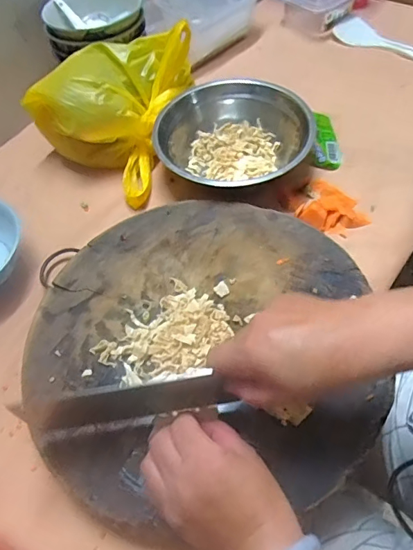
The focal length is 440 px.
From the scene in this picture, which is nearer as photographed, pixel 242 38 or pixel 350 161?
pixel 350 161

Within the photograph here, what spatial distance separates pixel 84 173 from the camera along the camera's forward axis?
652 mm

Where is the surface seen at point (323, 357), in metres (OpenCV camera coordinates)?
(0.076, 0.054, 0.284)

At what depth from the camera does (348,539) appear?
41.9 cm

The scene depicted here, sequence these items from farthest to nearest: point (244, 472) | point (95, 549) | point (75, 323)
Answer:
point (75, 323) > point (95, 549) > point (244, 472)

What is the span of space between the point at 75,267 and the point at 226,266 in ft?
0.58

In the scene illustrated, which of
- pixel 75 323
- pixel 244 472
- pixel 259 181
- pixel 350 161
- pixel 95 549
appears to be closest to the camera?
pixel 244 472

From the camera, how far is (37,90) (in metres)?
0.58

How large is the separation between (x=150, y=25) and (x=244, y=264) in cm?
54.3

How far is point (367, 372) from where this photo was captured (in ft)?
0.92

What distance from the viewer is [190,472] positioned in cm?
30.8

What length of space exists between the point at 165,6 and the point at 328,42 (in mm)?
295

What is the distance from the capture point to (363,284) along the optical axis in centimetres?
45.8

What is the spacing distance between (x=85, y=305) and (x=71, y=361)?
0.207ft

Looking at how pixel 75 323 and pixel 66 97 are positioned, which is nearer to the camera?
pixel 75 323

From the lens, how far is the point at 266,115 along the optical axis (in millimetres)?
636

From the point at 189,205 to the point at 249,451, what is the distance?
30.9cm

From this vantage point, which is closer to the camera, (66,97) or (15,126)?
(66,97)

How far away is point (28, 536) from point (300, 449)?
255 millimetres

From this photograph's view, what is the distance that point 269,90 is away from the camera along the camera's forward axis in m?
0.62

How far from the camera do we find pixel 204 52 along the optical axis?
76.2 centimetres

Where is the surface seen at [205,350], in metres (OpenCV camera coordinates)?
(-0.001, 0.073, 0.422)

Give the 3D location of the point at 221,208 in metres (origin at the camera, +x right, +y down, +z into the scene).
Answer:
(0.018, -0.081, 0.535)
